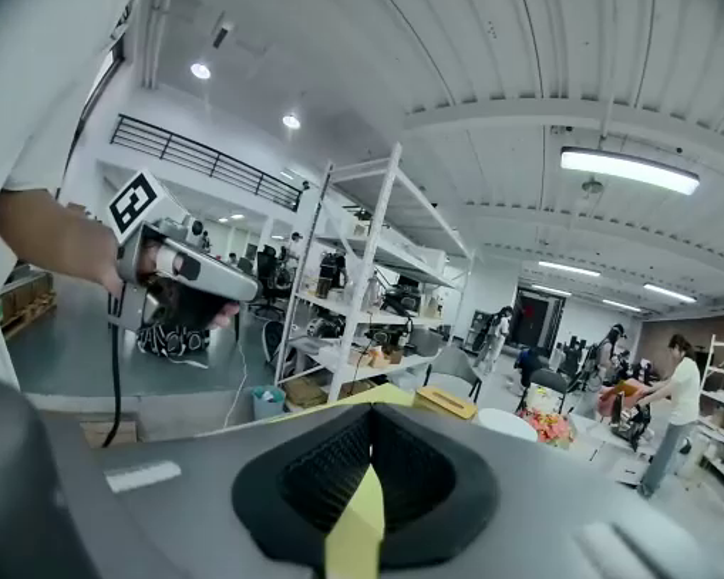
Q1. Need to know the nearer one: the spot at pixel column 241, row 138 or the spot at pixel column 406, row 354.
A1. spot at pixel column 406, row 354

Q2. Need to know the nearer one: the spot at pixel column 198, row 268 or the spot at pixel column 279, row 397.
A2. spot at pixel column 198, row 268

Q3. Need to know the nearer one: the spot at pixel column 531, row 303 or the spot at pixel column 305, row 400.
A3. spot at pixel column 305, row 400

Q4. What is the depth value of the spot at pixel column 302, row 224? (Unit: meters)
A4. 7.17

